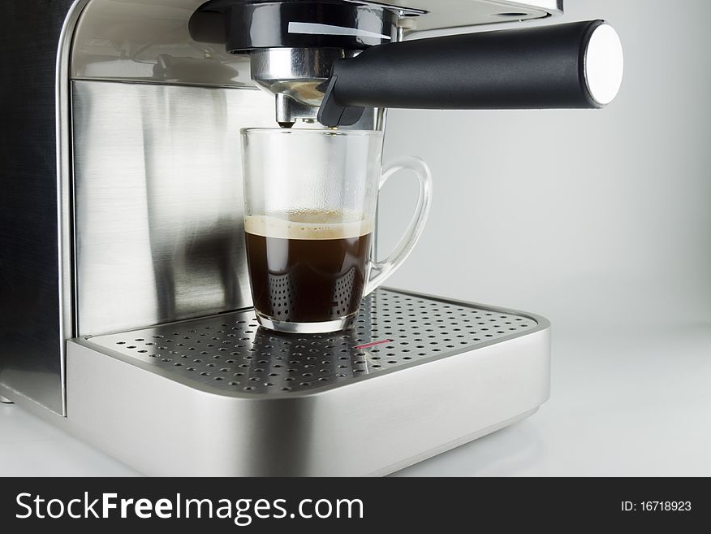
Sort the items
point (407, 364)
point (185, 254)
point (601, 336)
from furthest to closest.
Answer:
point (601, 336)
point (185, 254)
point (407, 364)

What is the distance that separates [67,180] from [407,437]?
0.22 metres

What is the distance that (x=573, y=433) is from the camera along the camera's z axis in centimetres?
52

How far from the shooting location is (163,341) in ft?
1.58

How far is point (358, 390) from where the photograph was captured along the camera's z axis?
0.40 meters

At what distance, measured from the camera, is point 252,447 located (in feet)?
1.25

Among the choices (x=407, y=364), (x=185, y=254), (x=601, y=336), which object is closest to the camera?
(x=407, y=364)

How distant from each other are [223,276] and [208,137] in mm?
87

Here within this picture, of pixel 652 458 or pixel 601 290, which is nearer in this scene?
pixel 652 458

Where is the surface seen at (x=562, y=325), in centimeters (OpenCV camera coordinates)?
(19, 5, 80)

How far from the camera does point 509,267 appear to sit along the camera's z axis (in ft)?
3.04

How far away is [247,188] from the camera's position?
496 millimetres

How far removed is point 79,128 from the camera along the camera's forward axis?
475 millimetres

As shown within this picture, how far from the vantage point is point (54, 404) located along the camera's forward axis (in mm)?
487

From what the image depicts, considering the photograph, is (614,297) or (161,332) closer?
(161,332)

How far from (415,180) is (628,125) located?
0.77ft

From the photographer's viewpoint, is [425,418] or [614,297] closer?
[425,418]

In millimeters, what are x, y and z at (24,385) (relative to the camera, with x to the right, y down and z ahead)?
(-192, 69, 513)

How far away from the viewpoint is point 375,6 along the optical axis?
18.0 inches

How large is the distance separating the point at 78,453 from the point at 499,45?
1.00ft

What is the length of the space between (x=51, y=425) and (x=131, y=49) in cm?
22

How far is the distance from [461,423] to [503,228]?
1.66ft
